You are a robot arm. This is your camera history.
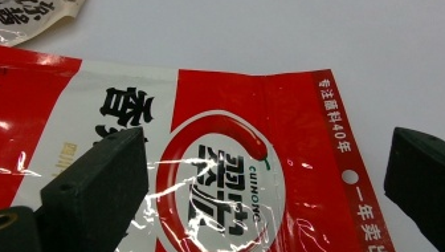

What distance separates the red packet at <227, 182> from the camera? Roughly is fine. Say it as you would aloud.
six inches
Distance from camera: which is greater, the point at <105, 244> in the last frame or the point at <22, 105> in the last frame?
the point at <22, 105> in the last frame
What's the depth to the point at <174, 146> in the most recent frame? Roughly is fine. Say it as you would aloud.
six inches
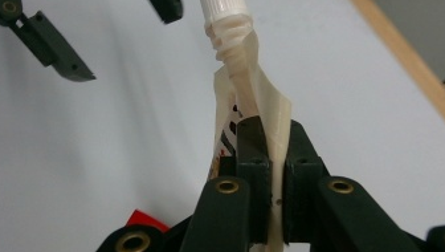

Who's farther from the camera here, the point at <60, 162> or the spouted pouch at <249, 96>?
the point at <60, 162>
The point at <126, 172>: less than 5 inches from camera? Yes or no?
no
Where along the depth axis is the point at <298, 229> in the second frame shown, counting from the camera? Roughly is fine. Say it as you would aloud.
three inches
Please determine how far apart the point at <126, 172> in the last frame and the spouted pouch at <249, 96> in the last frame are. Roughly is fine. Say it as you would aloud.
six inches
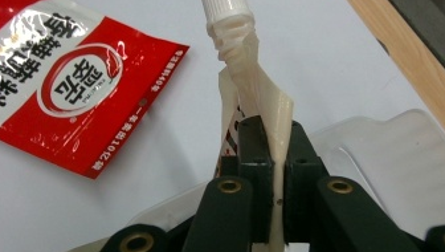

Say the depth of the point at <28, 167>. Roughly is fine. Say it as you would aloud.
ten inches
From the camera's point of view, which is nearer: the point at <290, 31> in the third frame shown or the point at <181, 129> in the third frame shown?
the point at <181, 129> in the third frame shown
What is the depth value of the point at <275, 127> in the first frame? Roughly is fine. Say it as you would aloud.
six inches
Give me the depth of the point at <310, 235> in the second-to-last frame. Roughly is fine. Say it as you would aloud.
three inches
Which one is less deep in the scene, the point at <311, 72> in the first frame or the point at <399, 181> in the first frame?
the point at <399, 181> in the first frame
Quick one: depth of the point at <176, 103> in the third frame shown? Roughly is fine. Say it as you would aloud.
eleven inches
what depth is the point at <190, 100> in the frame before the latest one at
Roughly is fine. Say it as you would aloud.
eleven inches
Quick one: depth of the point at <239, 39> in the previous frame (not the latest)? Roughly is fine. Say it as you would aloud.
four inches
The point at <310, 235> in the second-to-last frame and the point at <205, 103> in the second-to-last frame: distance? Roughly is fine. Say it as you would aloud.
eight inches
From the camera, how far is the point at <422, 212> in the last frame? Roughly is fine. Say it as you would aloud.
nine inches
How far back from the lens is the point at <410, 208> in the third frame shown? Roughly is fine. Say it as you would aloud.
nine inches
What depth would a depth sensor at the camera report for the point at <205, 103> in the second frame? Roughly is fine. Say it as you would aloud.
eleven inches
